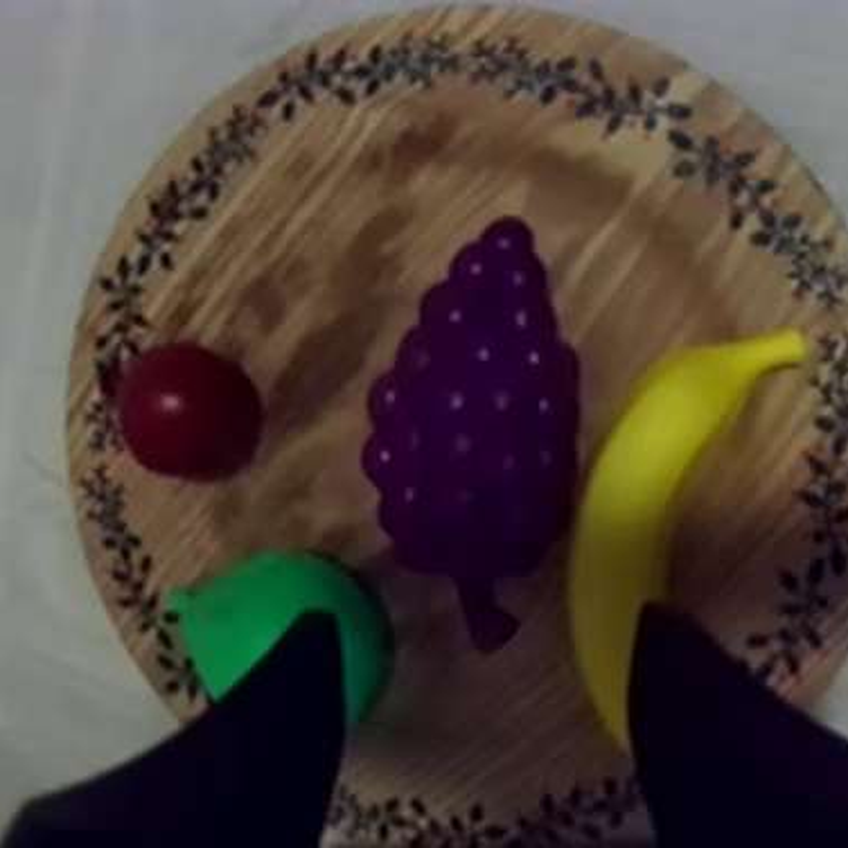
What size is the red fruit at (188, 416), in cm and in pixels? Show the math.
Physical span ≈ 4.9 cm
Endpoints: (188, 343), (188, 477)
Apparent span = 477 - 343 = 134 px
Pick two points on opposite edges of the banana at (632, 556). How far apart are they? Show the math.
Physical span ≈ 11.8 cm
Endpoints: (580, 673), (730, 342)
Apparent span = √((730 - 580)² + (673 - 342)²) = 363 px
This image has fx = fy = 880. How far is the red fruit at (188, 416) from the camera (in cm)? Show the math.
Distance = focal length × physical span / apparent span = 880 × 4.9 / 134 = 32.2 cm
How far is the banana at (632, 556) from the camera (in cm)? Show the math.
Distance = focal length × physical span / apparent span = 880 × 11.8 / 363 = 28.6 cm
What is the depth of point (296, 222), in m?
0.328
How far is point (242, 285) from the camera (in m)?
0.335
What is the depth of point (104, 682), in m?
0.369
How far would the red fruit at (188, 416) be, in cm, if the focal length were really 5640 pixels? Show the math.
Distance = focal length × physical span / apparent span = 5640 × 4.9 / 134 = 206.2 cm
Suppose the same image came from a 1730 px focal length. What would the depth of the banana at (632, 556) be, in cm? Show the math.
Distance = focal length × physical span / apparent span = 1730 × 11.8 / 363 = 56.2 cm
